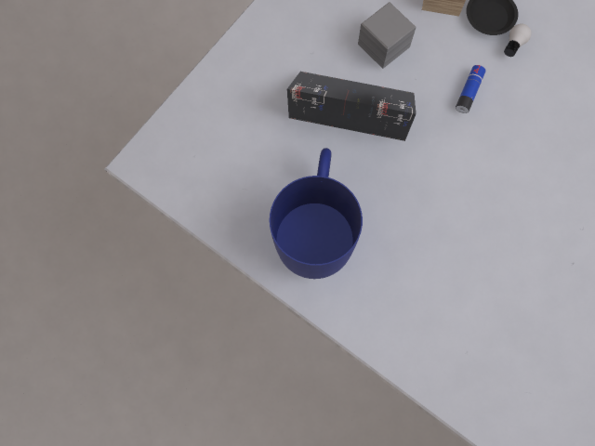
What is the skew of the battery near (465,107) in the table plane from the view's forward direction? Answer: approx. 28°
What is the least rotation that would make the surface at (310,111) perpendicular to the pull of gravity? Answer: approx. 90°
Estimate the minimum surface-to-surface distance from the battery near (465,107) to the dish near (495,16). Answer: approx. 1.6 inches
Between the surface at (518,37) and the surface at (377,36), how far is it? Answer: approx. 5.8 inches
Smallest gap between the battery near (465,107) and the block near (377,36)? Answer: approx. 2.7 inches
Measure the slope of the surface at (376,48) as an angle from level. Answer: approx. 90°
